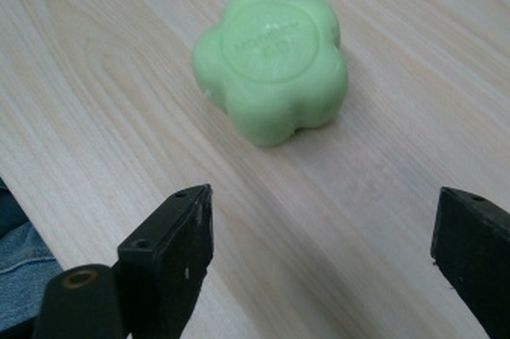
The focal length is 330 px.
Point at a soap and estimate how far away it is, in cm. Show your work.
Location: (272, 76)
Endpoints: (193, 73), (347, 73)
Size in pixels = 347 − 193 = 154 px
Actual size ≈ 6.1 cm
Depth = focal length × actual size / size in pixels = 330 × 6.1 / 154 = 13.1 cm
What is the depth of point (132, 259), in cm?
6.4
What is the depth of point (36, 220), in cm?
14.5
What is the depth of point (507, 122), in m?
0.158
